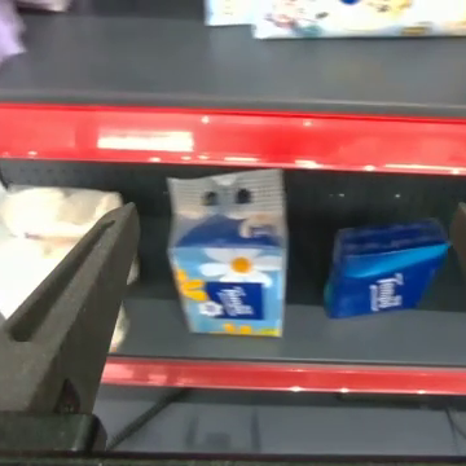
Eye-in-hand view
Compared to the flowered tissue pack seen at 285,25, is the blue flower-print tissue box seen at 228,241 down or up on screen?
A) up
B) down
B

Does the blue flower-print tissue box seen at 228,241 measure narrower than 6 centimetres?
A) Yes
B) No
B

